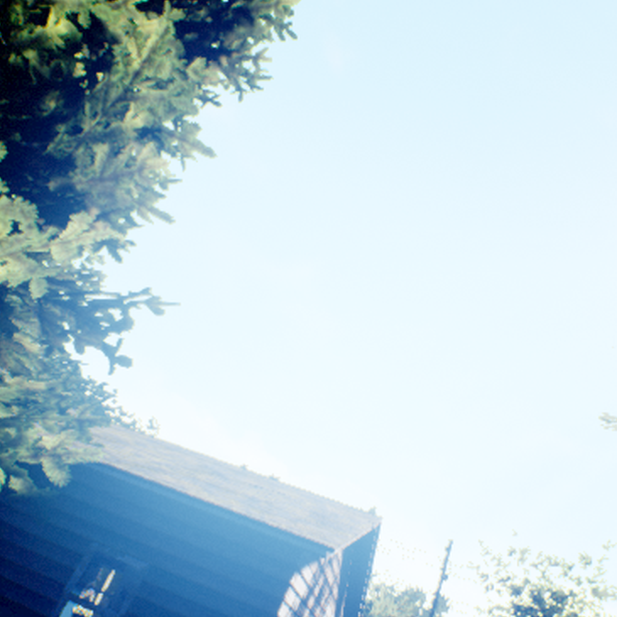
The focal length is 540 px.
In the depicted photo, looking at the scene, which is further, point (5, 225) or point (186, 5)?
point (186, 5)

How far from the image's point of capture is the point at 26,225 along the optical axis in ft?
21.1

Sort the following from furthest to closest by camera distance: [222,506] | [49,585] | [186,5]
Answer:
[186,5], [49,585], [222,506]

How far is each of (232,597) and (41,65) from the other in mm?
7974

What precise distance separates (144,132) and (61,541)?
6791mm

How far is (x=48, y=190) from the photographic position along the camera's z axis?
941 cm

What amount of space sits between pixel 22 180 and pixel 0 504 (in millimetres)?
5272

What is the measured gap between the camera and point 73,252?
6.10 metres

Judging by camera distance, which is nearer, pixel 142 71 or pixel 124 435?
pixel 142 71

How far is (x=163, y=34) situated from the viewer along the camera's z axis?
26.1ft

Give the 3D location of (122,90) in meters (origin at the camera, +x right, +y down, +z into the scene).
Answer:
(-2.52, -2.93, 8.10)

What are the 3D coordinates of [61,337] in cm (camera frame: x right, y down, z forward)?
(-322, 44, 739)

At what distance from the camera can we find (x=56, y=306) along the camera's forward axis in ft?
26.0

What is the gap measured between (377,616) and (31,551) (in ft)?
53.4

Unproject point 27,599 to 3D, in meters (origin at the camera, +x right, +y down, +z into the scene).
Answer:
(-4.10, 4.32, 7.81)

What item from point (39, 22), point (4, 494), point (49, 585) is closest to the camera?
point (49, 585)

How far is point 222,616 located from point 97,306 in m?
4.67

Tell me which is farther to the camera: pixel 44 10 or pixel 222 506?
pixel 44 10

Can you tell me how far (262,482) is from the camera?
470 inches

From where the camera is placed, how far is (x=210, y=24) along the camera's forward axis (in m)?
11.6

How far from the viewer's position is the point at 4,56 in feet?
27.4

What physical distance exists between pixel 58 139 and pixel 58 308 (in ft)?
8.49

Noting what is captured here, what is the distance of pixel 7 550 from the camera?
8295mm
